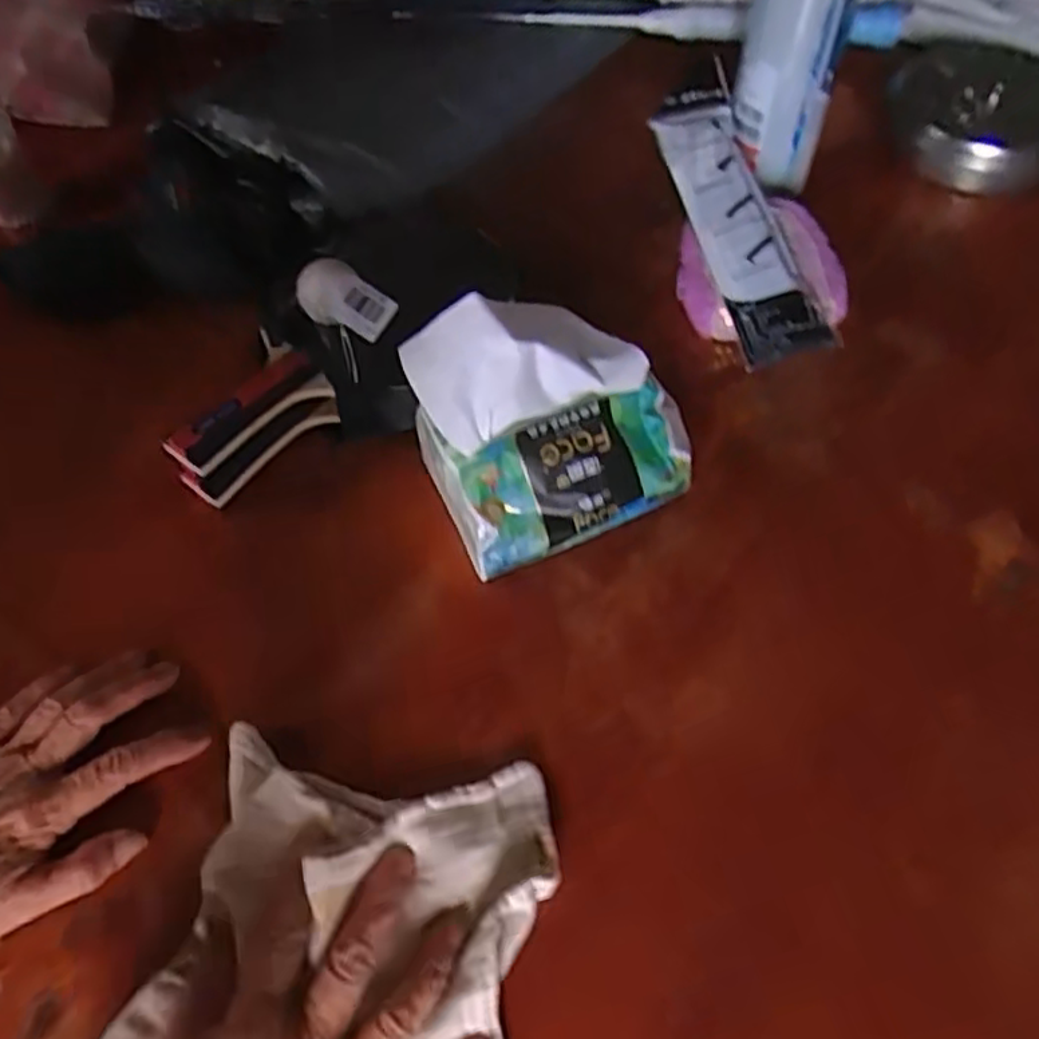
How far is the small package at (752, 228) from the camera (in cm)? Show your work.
Edge pixels: (683, 92), (791, 354)
Actual size: about 18.8 cm
Size in pixels = sqrt((791 - 683)^2 + (354 - 92)^2) = 283 px
Focal length: about 830 px
Depth = focal length * actual size / size in pixels = 830 * 18.8 / 283 = 55.1 cm
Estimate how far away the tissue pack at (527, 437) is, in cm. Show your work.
Edge pixels: (470, 293), (586, 541)
Actual size: about 15.1 cm
Size in pixels = sqrt((586 - 470)^2 + (541 - 293)^2) = 274 px
Depth = focal length * actual size / size in pixels = 830 * 15.1 / 274 = 45.7 cm
